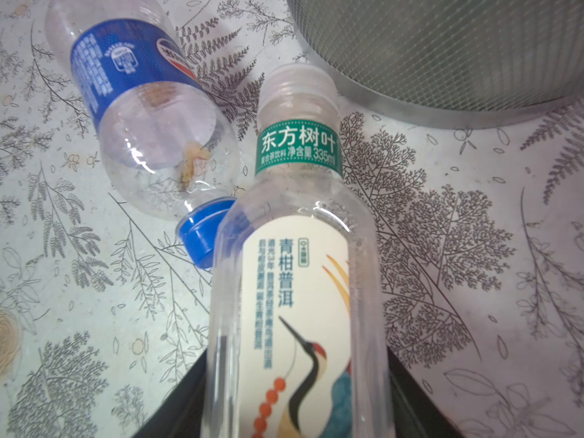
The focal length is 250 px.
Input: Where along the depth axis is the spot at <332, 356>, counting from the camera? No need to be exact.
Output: roughly 64 mm
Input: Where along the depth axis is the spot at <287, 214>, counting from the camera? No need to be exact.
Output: roughly 77 mm
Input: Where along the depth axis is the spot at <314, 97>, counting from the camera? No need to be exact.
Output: roughly 105 mm
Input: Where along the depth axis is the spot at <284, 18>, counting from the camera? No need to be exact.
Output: roughly 172 mm
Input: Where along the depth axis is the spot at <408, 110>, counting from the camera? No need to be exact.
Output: roughly 128 mm
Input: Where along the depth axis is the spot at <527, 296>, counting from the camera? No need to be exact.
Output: roughly 112 mm
